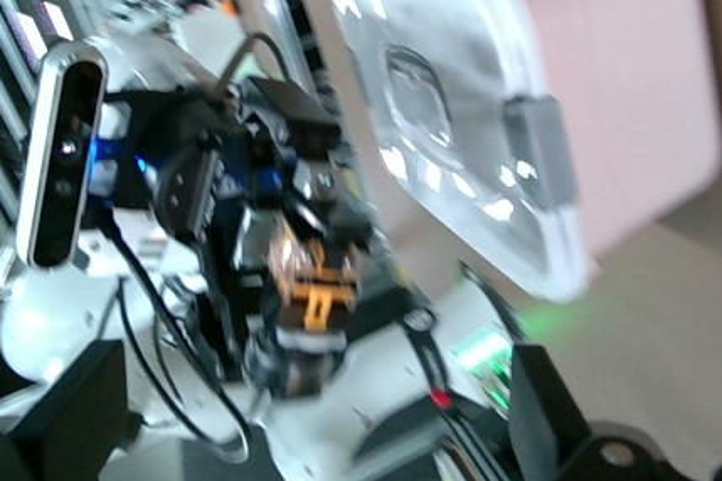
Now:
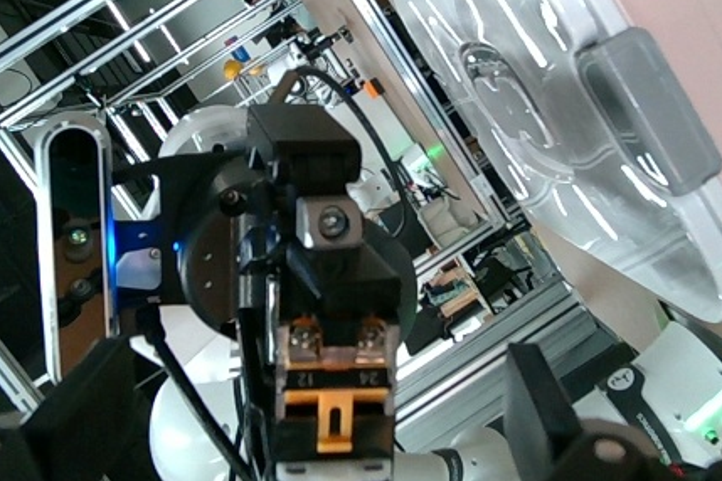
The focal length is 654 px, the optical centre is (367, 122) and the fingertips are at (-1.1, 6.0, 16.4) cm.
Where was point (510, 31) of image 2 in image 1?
[448, 56]
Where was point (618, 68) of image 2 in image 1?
[535, 122]
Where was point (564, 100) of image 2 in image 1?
[476, 118]
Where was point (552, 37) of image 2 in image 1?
[487, 77]
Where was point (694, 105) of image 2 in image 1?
[572, 153]
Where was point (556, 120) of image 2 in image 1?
[462, 129]
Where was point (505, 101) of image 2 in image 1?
[417, 98]
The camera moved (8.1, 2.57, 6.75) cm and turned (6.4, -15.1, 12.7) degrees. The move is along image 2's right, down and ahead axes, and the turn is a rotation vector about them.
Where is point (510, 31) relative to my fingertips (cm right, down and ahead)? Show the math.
In image 1: (448, 56)
Lens distortion: small
Corrected for the turn = (448, 56) rotated by (-6.4, 15.1, -12.7) degrees = (621, 90)
Parallax in x = 621 − 510 = 111 px
Pixels from centre = 621 − 367 = 254 px
Depth = (focal length × move right − pixels from centre × move ahead) / parallax = (654 × 8.1 − 254 × 6.75) / 111 = (5297.4 − 1714.5) / 111 = 3582.9 / 111 = 32.3 cm
Right of the camera = (x − centre x) × depth / focal length = (510 − 367) × 32.3 / 654 = 7.1 cm
Down from the camera = (y − centre y) × depth / focal length = (31 − 122) × 32.3 / 654 = -4.5 cm
From the fingertips = (right, down, depth) − fingertips = (7.1, -4.5, 32.3) − (-1.1, 6.0, 16.4) = (8.2, -10.5, 15.9) cm
Between the fingers? no
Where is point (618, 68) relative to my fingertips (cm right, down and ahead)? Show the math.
In image 1: (535, 122)
Lens distortion: small
Corrected for the turn = (535, 122) rotated by (-6.4, 15.1, -12.7) degrees = (740, 137)
Parallax in x = 740 − 618 = 122 px
Pixels from centre = 740 − 367 = 373 px
Depth = (focal length × move right − pixels from centre × move ahead) / parallax = (654 × 8.1 − 373 × 6.75) / 122 = (5297.4 − 2517.75) / 122 = 2779.65 / 122 = 22.8 cm
Right of the camera = (x − centre x) × depth / focal length = (618 − 367) × 22.8 / 654 = 8.8 cm
Down from the camera = (y − centre y) × depth / focal length = (68 − 122) × 22.8 / 654 = -1.9 cm
From the fingertips = (right, down, depth) − fingertips = (8.8, -1.9, 22.8) − (-1.1, 6.0, 16.4) = (9.9, -7.9, 6.4) cm
Between the fingers? no
